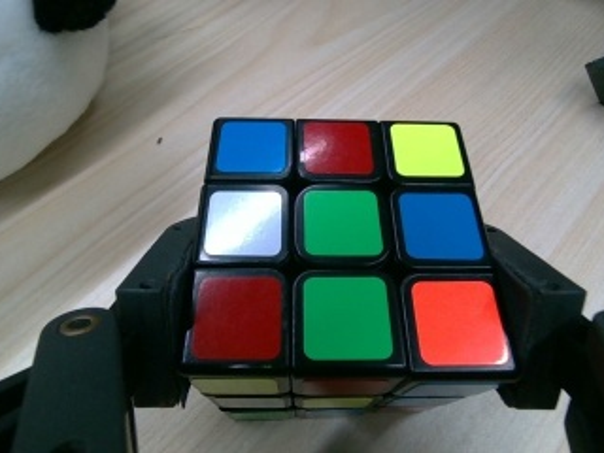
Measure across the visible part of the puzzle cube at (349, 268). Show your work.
Physical size ≈ 4.9 cm
Edges: (195, 268), (491, 268)
Size in pixels = 491 - 195 = 296 px
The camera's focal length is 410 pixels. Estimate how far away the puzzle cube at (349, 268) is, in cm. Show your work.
Depth = focal length × physical size / size in pixels = 410 × 4.9 / 296 = 6.8 cm
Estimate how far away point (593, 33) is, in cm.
20.1
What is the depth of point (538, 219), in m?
0.146
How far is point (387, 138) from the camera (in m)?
0.080
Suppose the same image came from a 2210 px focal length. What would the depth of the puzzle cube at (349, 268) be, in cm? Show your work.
Depth = focal length × physical size / size in pixels = 2210 × 4.9 / 296 = 36.6 cm
